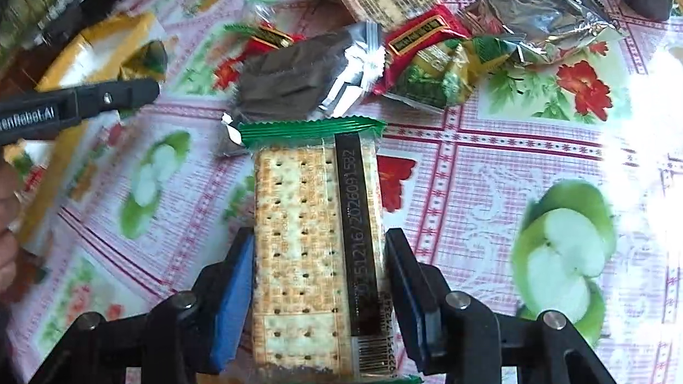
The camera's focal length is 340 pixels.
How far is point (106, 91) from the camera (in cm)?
16.9
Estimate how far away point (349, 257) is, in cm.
10.7
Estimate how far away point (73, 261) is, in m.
0.20
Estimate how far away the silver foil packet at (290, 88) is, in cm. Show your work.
True span ≈ 9.9 cm
Edges: (224, 113), (385, 54)
Apparent span = √((385 − 224)² + (113 − 54)²) = 171 px
Depth = focal length × true span ÷ apparent span = 340 × 9.9 ÷ 171 = 19.7 cm
